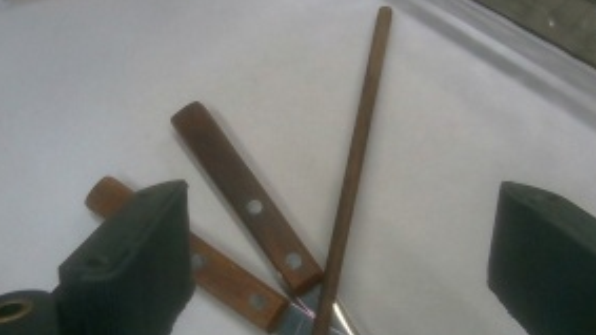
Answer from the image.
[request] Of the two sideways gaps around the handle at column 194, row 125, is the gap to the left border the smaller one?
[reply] yes
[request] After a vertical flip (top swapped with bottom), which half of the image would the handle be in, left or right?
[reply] left
